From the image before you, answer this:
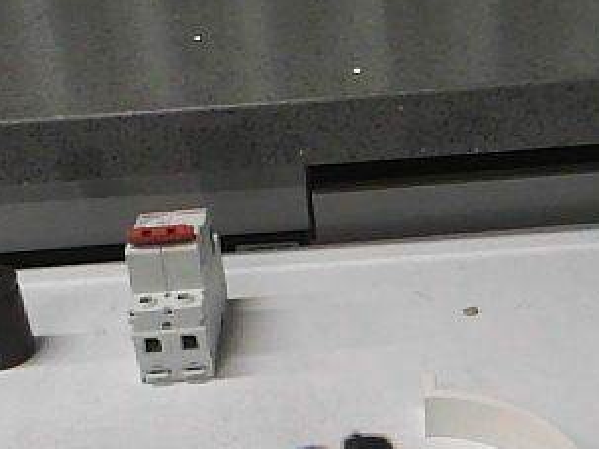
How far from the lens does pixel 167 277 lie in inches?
18.41

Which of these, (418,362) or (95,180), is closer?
(418,362)

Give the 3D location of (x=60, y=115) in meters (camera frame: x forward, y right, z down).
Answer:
(0.554, -0.134, -0.061)

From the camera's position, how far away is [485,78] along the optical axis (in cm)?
54.4

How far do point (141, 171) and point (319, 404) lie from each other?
18.9 centimetres

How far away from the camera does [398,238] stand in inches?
23.44

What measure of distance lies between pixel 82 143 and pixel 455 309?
0.228 metres

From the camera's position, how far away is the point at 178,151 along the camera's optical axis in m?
0.554

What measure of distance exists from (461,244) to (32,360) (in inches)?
9.93

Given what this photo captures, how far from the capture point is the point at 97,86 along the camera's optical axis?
60.3 centimetres

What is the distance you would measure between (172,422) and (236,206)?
0.578 ft

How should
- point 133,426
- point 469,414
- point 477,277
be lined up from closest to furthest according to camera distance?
point 469,414
point 133,426
point 477,277

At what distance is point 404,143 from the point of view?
54.7 cm

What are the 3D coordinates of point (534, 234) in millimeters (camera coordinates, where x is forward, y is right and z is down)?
(580, 141, 6)

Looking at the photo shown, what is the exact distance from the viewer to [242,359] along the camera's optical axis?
19.25 inches

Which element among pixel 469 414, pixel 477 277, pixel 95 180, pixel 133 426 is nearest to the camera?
pixel 469 414

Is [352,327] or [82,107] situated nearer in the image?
[352,327]

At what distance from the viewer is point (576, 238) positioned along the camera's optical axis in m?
0.572

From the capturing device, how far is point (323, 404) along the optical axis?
1.468 ft

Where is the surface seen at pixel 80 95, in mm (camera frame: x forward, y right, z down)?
(584, -129, -76)

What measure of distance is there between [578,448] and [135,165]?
0.955 feet

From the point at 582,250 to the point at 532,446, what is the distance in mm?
193
